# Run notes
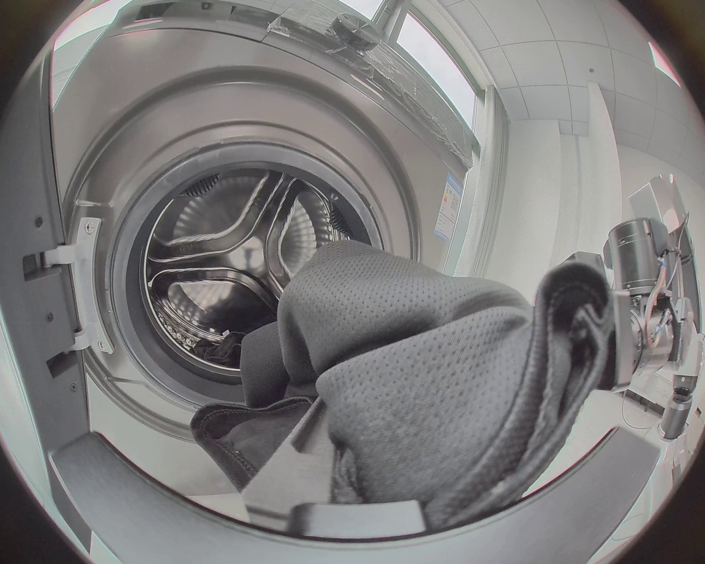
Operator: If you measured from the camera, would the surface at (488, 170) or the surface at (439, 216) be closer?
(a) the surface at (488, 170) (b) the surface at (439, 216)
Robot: (b)
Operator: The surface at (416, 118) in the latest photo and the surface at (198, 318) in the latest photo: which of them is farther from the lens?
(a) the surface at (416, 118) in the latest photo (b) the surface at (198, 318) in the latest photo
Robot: (b)
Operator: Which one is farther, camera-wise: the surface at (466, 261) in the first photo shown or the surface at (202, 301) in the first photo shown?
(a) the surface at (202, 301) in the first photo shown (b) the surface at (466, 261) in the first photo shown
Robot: (b)
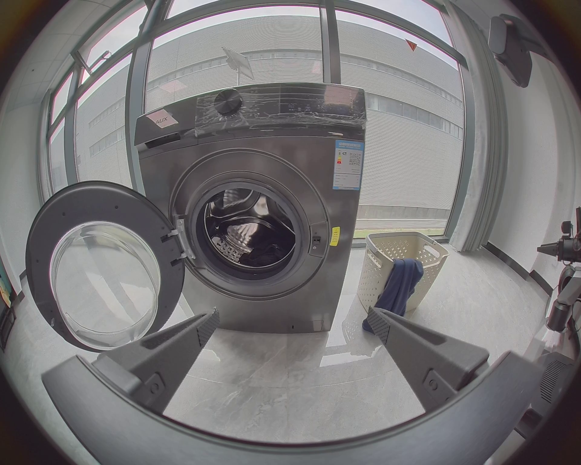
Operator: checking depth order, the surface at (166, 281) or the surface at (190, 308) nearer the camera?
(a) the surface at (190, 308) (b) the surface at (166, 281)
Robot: (b)
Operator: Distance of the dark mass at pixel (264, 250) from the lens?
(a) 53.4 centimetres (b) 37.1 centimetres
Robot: (a)
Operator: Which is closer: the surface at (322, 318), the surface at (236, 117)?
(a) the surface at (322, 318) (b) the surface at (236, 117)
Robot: (b)
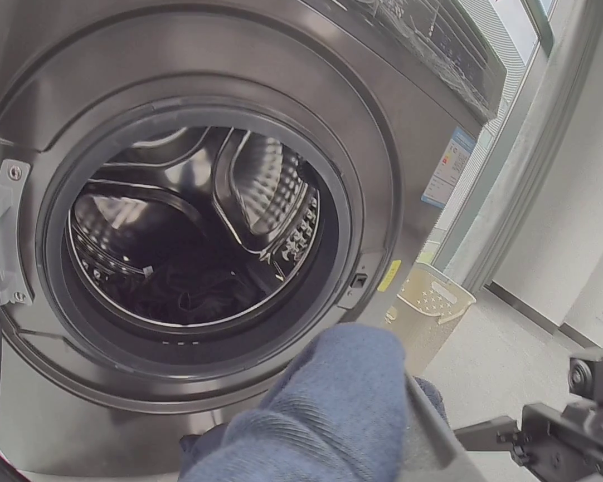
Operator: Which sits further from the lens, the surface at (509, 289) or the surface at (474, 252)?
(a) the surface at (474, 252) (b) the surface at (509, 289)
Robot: (b)
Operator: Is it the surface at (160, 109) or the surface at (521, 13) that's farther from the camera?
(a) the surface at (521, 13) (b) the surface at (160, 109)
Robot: (a)
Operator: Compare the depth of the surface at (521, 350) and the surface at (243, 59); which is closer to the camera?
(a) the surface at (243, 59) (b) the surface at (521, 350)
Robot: (a)
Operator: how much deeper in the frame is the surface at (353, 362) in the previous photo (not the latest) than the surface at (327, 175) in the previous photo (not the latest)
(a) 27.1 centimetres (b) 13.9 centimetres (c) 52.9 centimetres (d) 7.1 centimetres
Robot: (b)
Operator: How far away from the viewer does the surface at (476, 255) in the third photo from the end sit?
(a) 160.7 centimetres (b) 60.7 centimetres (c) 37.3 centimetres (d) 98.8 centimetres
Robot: (a)
